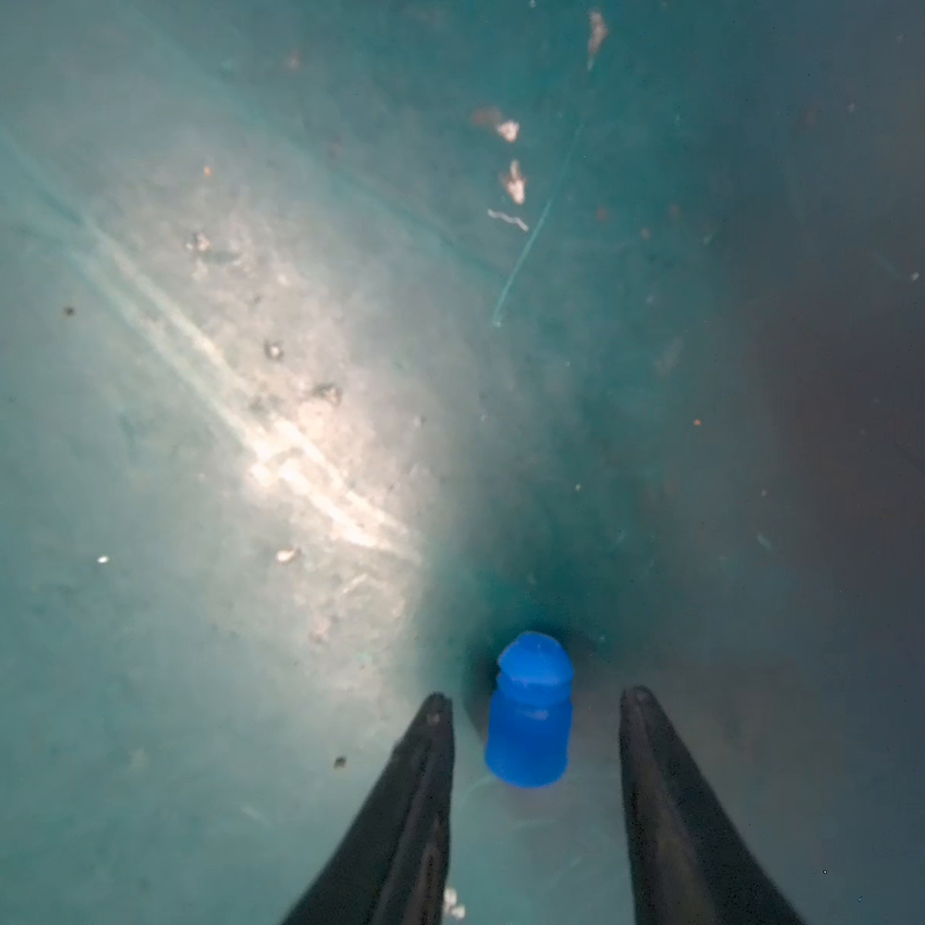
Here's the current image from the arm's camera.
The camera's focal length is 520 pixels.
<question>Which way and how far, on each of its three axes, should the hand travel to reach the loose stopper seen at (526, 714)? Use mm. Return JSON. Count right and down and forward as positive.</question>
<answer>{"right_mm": 0, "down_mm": -4, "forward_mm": -1}</answer>
